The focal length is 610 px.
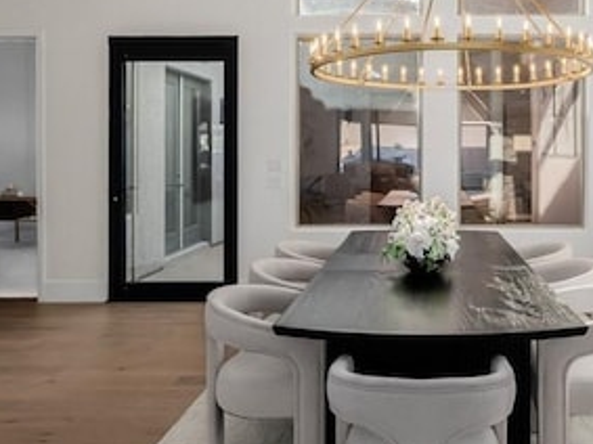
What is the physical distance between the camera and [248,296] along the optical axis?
289cm

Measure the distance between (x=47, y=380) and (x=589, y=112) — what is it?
14.4 ft

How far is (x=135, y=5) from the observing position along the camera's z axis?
5.60m

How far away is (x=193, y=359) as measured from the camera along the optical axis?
4.34 m

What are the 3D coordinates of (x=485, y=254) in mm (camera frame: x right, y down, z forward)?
(1044, 182, 3254)

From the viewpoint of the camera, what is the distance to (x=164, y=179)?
584 centimetres

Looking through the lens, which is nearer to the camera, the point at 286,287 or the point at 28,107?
the point at 286,287

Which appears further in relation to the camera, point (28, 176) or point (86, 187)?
point (28, 176)

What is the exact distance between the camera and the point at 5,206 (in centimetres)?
794

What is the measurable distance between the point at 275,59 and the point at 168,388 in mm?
2848

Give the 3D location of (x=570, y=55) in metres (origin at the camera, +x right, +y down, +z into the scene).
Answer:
(1.20, -0.73, 2.44)

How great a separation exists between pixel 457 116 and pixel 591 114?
3.85 ft

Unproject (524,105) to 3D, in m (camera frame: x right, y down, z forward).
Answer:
(2.02, -1.02, 5.03)

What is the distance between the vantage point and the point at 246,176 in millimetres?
5534

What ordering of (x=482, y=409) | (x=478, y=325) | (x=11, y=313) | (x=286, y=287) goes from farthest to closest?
1. (x=11, y=313)
2. (x=286, y=287)
3. (x=478, y=325)
4. (x=482, y=409)

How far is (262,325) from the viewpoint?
2385mm

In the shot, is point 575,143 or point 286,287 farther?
point 575,143

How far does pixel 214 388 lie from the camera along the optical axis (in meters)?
2.75

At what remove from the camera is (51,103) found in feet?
19.2

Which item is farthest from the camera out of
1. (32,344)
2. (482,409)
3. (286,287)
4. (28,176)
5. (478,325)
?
(28,176)

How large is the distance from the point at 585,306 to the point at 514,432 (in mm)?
633

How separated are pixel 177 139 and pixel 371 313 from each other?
155 inches

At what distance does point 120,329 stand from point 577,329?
3.88m
